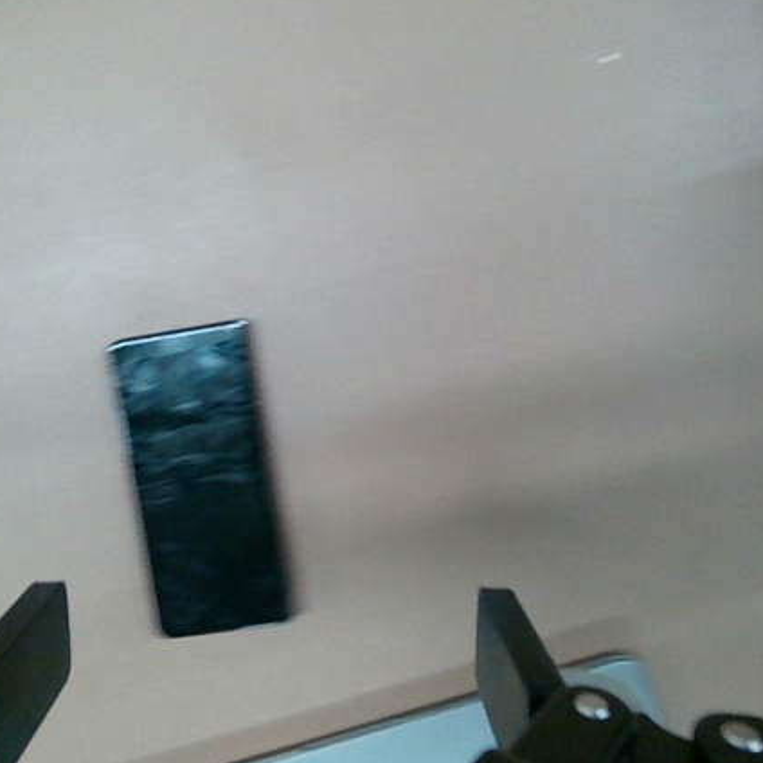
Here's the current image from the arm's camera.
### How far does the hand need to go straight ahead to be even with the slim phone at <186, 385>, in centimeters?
20.1 centimeters

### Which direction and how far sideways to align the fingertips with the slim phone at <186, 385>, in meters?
0.059 meters left

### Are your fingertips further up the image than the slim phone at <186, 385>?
no

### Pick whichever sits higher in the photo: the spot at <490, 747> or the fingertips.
the fingertips

